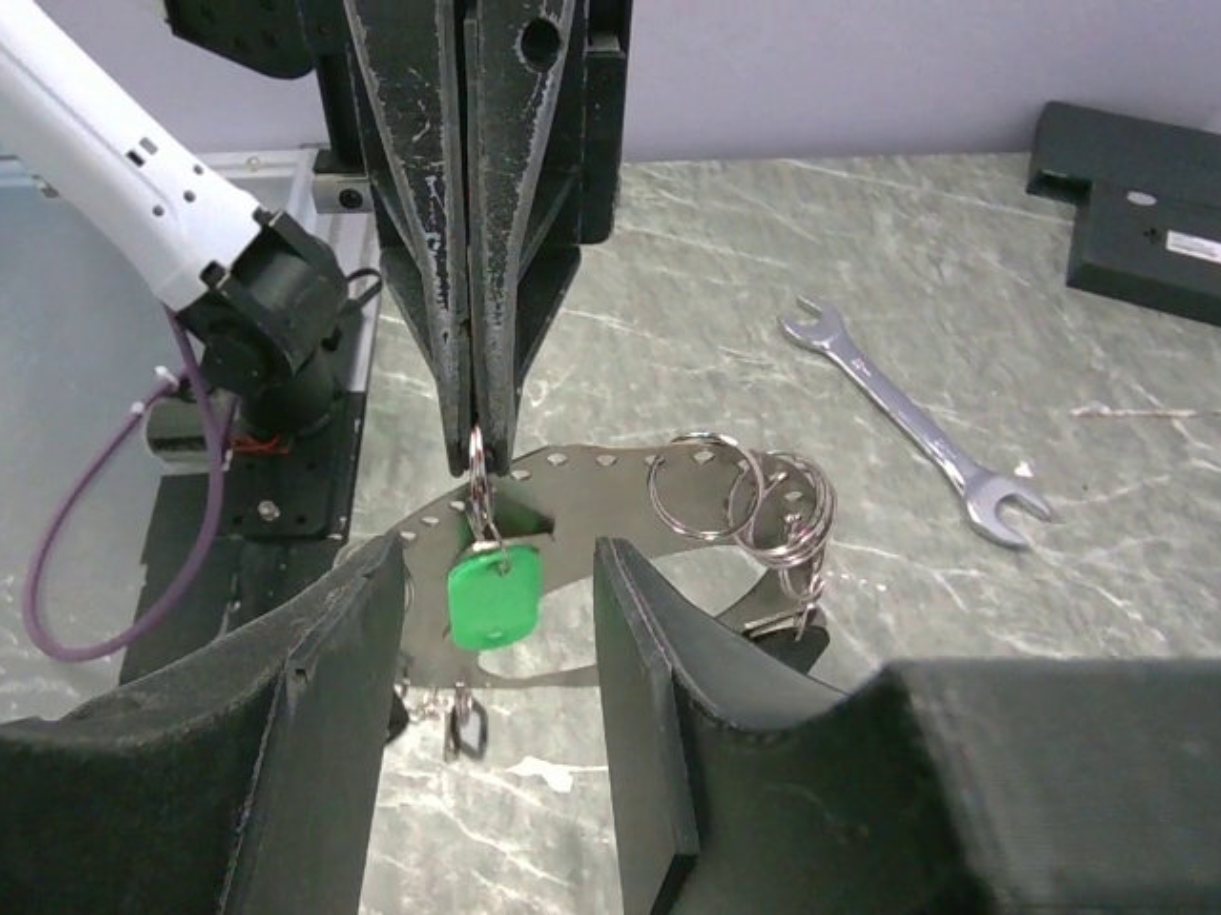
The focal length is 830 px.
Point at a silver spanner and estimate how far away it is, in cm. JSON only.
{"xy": [912, 429], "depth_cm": 54.9}
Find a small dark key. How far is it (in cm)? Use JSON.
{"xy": [466, 721], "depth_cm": 45.0}
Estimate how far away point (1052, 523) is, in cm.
50.9
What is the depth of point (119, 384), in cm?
59.3
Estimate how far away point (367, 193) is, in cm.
20.7
